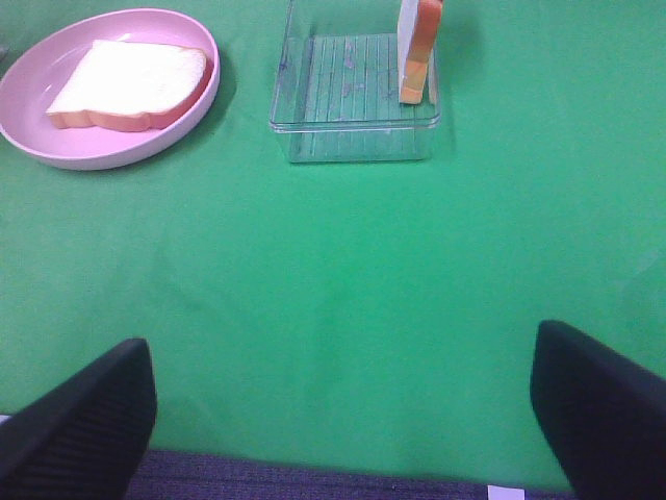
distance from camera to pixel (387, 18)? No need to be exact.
Around 21 inches.

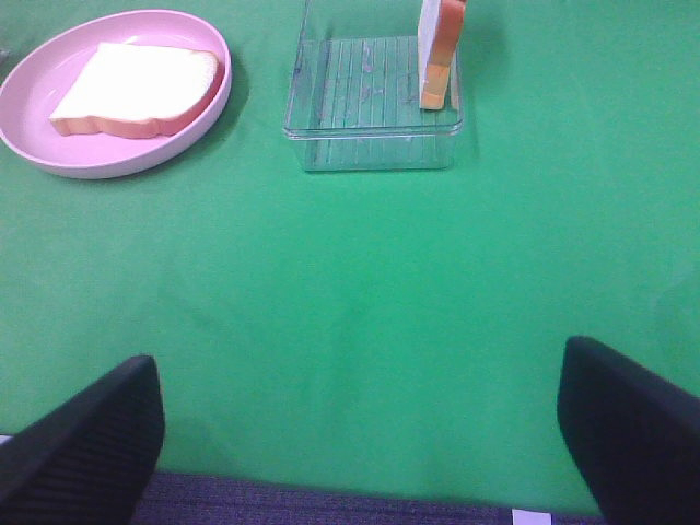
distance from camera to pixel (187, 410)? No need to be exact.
Around 13 inches.

